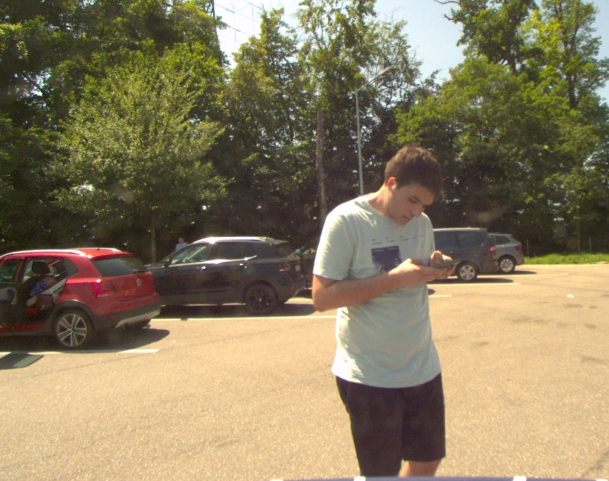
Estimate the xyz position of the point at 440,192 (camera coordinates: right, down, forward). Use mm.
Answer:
(8078, -2815, 26592)

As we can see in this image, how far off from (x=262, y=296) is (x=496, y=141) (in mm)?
21460

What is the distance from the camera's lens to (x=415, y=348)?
1832mm

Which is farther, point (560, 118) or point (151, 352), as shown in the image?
point (560, 118)

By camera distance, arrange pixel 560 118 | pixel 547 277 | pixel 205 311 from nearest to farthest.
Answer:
pixel 205 311, pixel 547 277, pixel 560 118

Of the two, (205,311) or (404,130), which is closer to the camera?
(205,311)

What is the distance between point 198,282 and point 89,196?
8732 millimetres

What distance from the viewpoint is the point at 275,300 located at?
32.0ft

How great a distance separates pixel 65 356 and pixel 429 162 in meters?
21.8

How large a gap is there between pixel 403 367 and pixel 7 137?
24.3m

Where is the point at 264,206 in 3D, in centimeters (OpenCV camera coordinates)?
(-180, -175, 2467)

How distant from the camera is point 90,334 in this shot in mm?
7172

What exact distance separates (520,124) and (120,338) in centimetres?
2959

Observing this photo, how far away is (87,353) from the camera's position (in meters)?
7.29

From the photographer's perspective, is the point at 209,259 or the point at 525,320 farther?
the point at 209,259

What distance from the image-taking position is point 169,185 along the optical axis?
16.3 metres

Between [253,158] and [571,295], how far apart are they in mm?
15686

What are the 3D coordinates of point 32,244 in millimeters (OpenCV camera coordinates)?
(-11268, 171, 21669)

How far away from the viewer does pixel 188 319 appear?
10403 mm

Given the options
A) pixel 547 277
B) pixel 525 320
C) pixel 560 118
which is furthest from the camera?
pixel 560 118

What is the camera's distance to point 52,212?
21853 millimetres

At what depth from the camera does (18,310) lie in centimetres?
778

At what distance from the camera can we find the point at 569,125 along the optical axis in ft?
91.9
